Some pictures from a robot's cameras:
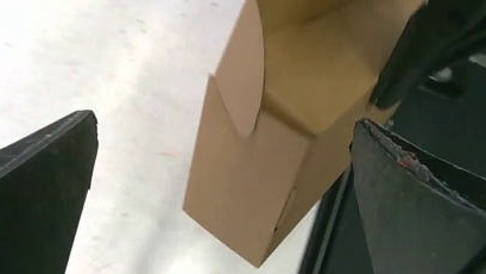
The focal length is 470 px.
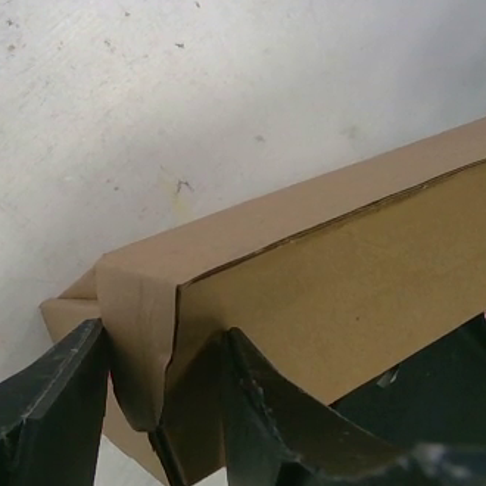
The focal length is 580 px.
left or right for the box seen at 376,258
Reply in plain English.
Easy: right.
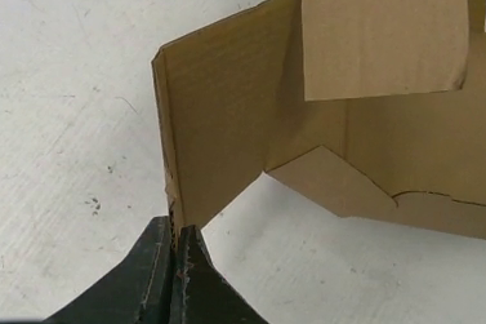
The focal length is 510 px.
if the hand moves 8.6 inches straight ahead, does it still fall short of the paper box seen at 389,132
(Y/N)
N.
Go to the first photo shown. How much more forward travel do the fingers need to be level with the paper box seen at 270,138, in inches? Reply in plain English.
Approximately 0.7 inches.
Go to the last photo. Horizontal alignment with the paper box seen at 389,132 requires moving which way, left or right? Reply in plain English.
Right, I think.
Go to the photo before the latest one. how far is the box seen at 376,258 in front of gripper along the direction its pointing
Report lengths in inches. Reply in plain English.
Around 1.1 inches forward.
